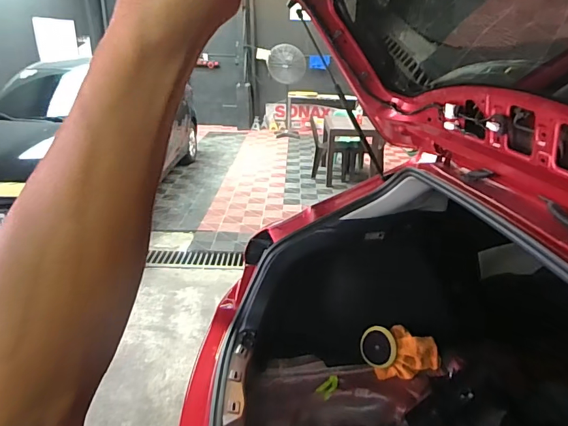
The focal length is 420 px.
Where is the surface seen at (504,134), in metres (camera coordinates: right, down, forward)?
(0.463, -0.164, 0.888)

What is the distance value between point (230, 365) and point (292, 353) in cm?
32.6

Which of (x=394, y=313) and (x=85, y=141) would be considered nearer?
(x=85, y=141)

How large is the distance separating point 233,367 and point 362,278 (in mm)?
588

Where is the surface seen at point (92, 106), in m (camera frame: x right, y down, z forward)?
(-0.087, -0.048, 0.191)

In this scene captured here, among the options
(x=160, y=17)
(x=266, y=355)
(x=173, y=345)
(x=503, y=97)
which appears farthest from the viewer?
(x=173, y=345)

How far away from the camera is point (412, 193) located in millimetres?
1457

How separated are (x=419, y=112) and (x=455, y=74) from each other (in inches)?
7.43

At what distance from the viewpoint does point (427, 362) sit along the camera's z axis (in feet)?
5.237

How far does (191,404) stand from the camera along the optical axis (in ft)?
4.292

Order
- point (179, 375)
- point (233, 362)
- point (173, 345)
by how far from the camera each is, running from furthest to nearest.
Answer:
point (173, 345) > point (179, 375) > point (233, 362)

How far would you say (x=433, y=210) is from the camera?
5.141 feet

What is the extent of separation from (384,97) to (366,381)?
40.49 inches

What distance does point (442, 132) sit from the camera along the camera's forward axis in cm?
118.4

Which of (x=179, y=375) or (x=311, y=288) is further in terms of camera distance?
(x=179, y=375)

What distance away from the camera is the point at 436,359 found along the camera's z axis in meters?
1.595

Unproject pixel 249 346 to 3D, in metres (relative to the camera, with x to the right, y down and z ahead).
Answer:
(-0.122, 0.475, 1.505)

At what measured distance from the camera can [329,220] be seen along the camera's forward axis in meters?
1.527

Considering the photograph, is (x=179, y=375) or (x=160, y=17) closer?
(x=160, y=17)

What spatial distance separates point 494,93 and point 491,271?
1312mm

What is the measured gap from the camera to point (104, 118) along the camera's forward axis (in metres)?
0.193

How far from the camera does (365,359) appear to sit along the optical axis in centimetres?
162.2

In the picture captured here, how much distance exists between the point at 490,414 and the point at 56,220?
4.835 feet
